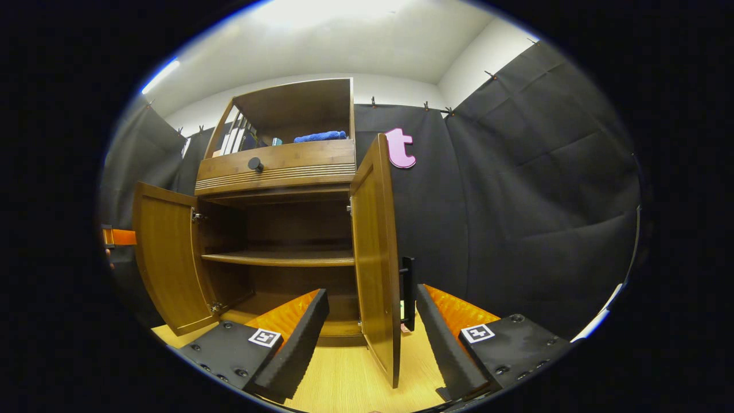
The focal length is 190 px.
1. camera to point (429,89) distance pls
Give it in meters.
Estimated at 2.076 m.
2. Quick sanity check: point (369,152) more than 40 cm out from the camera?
no
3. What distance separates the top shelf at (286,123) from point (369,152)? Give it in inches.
Just about 36.1 in.
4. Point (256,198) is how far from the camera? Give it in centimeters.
Roughly 53.5 cm from the viewpoint.
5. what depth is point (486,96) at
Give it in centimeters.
Looks like 74.4 cm.
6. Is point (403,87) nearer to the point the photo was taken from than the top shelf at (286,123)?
no
